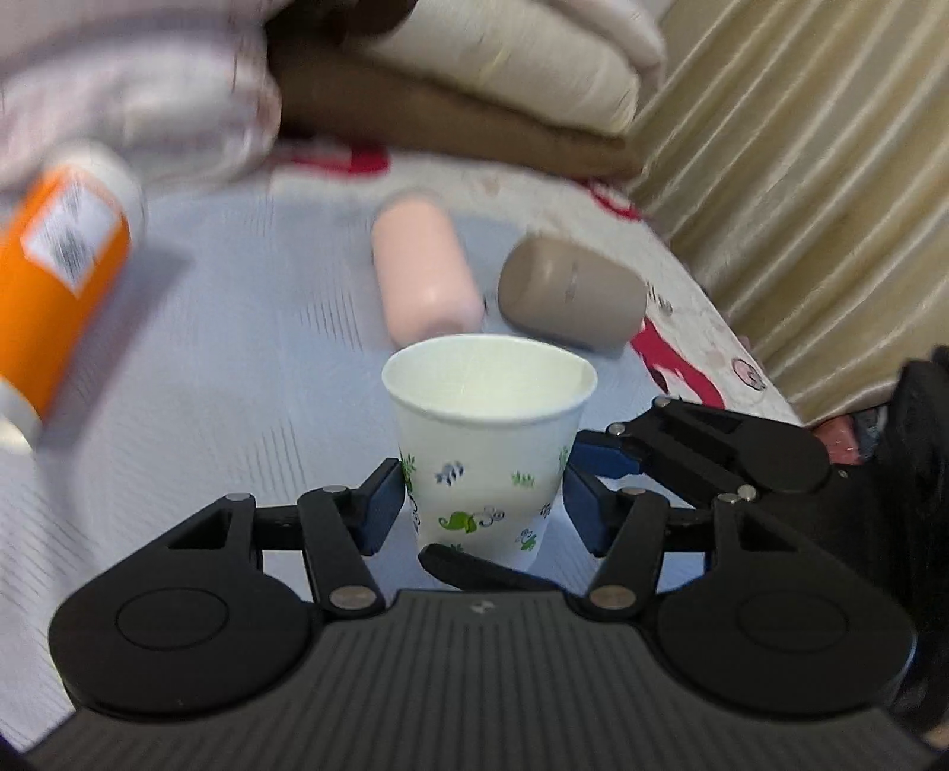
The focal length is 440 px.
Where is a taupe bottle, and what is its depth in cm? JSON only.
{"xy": [570, 296], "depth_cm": 31.5}
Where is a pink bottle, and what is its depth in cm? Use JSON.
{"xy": [423, 273], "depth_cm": 25.7}
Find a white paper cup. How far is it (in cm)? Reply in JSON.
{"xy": [487, 451], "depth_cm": 11.6}
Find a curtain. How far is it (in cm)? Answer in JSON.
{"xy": [800, 178], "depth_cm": 75.2}
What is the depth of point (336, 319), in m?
0.271
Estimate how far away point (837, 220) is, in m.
0.678
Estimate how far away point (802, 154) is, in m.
0.742
